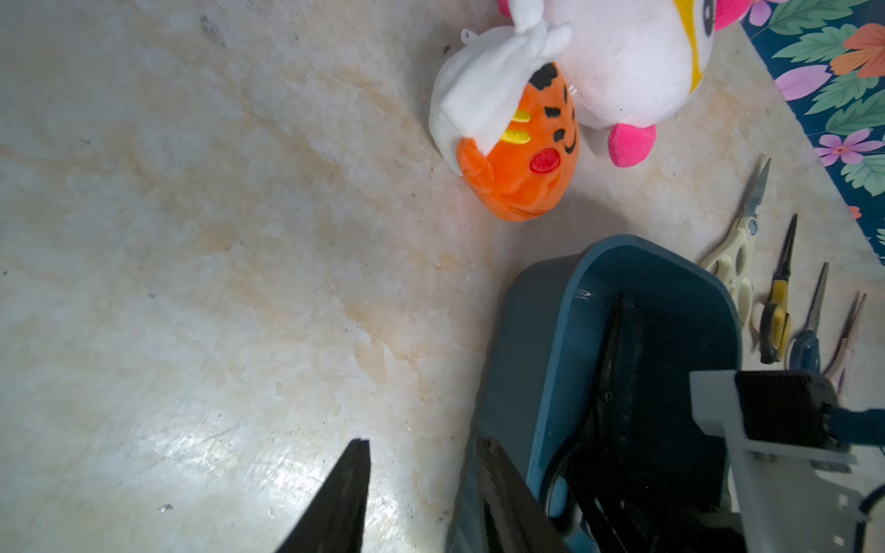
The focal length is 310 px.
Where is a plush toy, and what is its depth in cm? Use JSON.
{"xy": [502, 108], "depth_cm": 14.0}
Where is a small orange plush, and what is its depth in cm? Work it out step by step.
Pixel: (521, 179)
Endpoints: (479, 198), (574, 112)
Size in the image = √((574 - 479)² + (198 - 112)²) = 128 px
True size ≈ 6.4 cm
Depth = focal length · true size / size in the image = 310 · 6.4 / 128 = 15.5 cm
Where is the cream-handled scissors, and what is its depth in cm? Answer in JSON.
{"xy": [729, 260], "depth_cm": 29.9}
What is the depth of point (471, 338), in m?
0.202
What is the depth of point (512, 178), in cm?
15.4
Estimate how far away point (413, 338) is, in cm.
18.7
